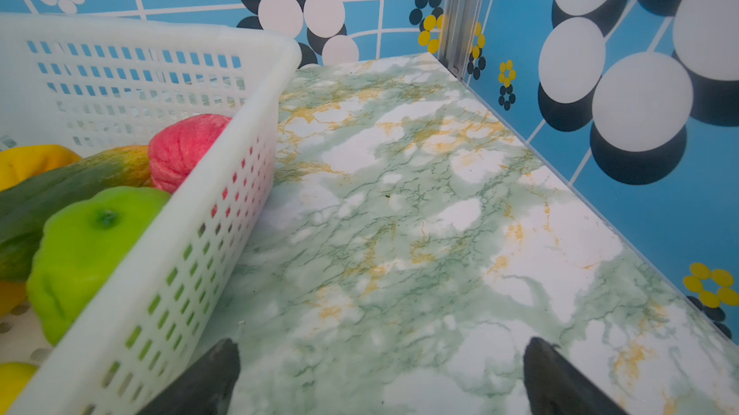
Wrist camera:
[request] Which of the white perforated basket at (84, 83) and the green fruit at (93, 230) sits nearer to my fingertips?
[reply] green fruit
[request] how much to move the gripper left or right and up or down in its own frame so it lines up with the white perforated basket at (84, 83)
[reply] 22.1 cm left and 5.1 cm up
